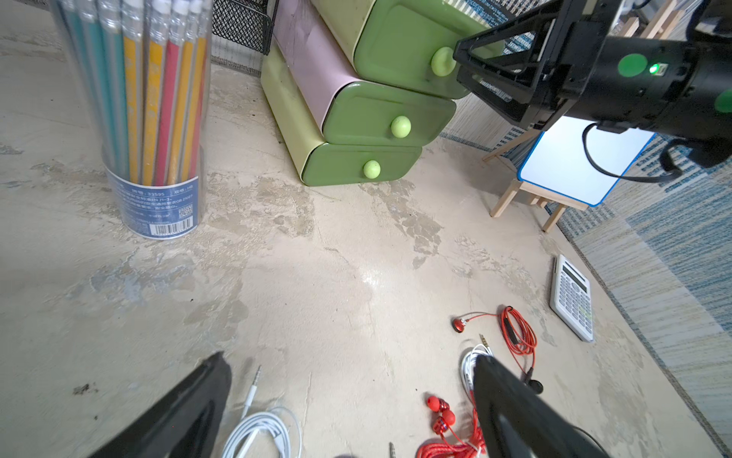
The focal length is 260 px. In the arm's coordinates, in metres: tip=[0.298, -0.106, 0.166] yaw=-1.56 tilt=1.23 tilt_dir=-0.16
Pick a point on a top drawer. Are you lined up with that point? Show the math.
Top drawer: pixel (390, 35)
Spot straight below the gripper: (273, 418)
Error right in the picture: about 0.013 m
Error up in the picture: about 0.235 m
Picture right, in the arm's axes = (cos(yaw), sin(yaw)) = (cos(-1.56), sin(-1.56)) = (0.011, -1.000)
Picture up, in the arm's axes = (-sin(yaw), cos(yaw)) = (1.000, 0.011)
Move = error right * picture right + error up * picture up = 0.013 * (0.011, -1.000) + 0.235 * (1.000, 0.011) = (0.235, -0.010) m
New position = tip + move = (0.298, -0.106) + (0.235, -0.010) = (0.533, -0.116) m
Distance to move = sqrt(0.235^2 + (-0.010)^2) = 0.235 m
Lined up (within 0.02 m)? 0.235 >= 0.02, so no
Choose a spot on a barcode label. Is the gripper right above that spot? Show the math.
Barcode label: pixel (158, 229)
Spot straight below the gripper: (273, 418)
Error right in the picture: about -0.126 m
Error up in the picture: about 0.117 m
Picture right, in the arm's axes = (cos(yaw), sin(yaw)) = (cos(-1.56), sin(-1.56)) = (0.011, -1.000)
Picture up, in the arm's axes = (-sin(yaw), cos(yaw)) = (1.000, 0.011)
Move = error right * picture right + error up * picture up = -0.126 * (0.011, -1.000) + 0.117 * (1.000, 0.011) = (0.116, 0.127) m
New position = tip + move = (0.298, -0.106) + (0.116, 0.127) = (0.414, 0.021) m
Distance to move = sqrt(0.116^2 + 0.127^2) = 0.172 m
Lined up (within 0.02 m)? 0.172 >= 0.02, so no
